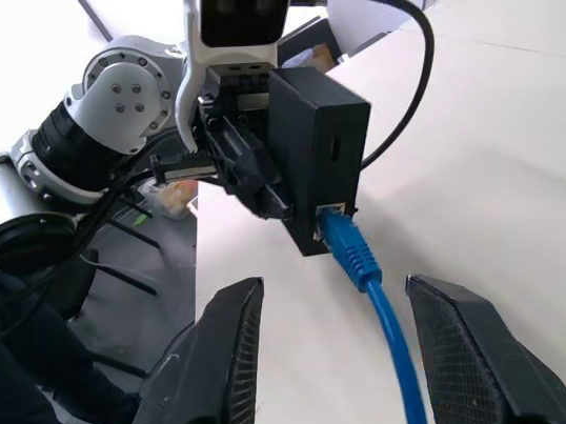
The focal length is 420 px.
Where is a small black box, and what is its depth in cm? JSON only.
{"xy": [318, 120], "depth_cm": 13.2}
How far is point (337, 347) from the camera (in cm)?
25.1
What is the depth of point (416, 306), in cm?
9.7
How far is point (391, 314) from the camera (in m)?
0.10
